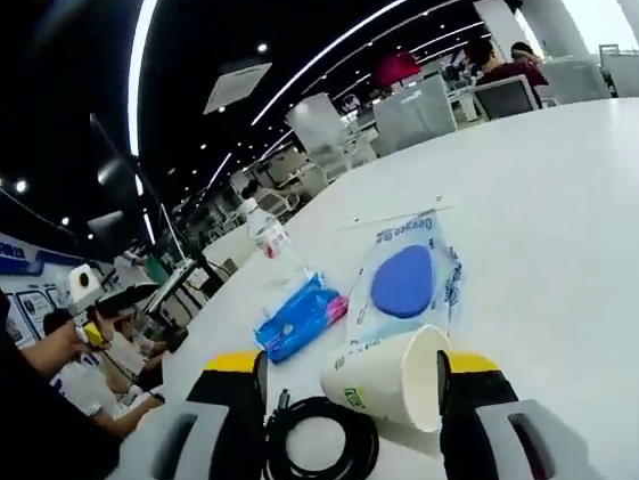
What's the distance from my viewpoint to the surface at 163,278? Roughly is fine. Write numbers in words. five feet
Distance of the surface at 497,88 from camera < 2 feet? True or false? false
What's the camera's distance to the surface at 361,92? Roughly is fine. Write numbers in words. eleven feet
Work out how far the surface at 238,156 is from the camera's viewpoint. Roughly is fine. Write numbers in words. seventeen feet
